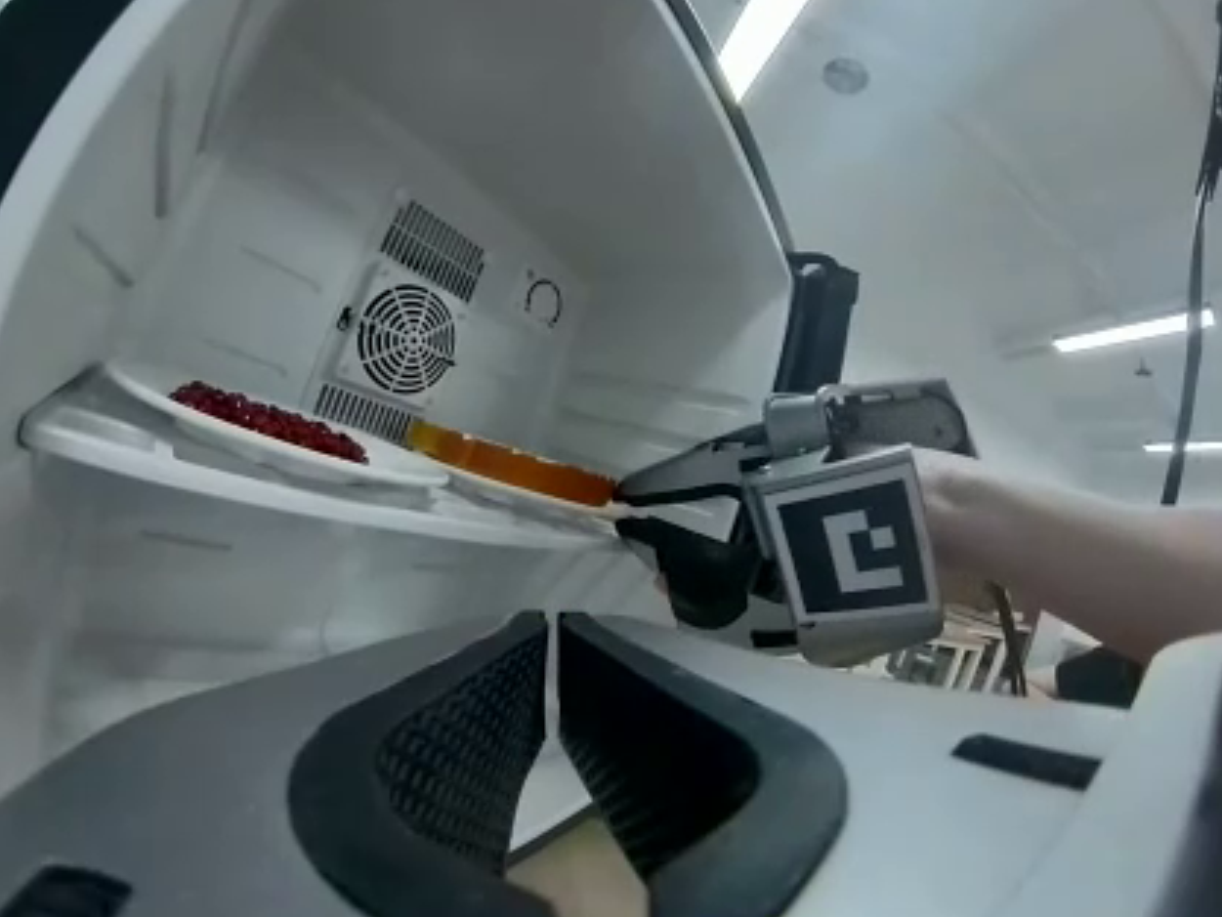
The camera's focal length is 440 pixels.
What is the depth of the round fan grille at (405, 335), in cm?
32.3
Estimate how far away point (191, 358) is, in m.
0.220
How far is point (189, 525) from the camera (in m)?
0.228
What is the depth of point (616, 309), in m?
0.432
